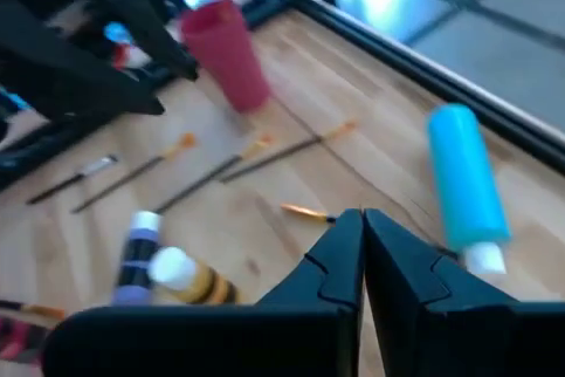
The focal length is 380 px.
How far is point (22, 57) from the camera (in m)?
0.16
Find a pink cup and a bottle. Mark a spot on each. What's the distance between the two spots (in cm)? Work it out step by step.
Pink cup: at (201, 36), depth: about 41.5 cm
Bottle: at (193, 282), depth: about 29.0 cm
Offset across the image: about 23.2 cm
Depth offset = 41.5 - 29.0 = 12.5 cm
Straight-line distance = sqrt(offset across the image^2 + depth offset^2) = sqrt(23.2^2 + 12.5^2) = 26.4 cm
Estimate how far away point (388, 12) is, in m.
2.04
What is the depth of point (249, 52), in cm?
46.3
